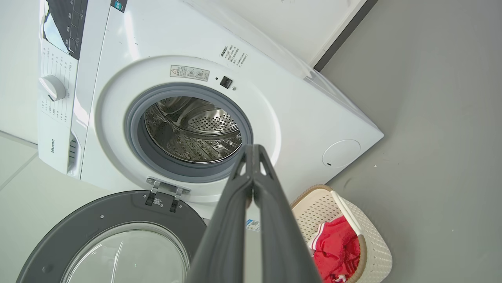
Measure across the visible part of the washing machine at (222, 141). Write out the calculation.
Actual size ~ 95.0 cm
Edges: (38, 141), (377, 141)
Apparent size = 377 - 38 = 339 px
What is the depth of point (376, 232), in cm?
44.8
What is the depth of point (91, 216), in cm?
49.4
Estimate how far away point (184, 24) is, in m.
0.35
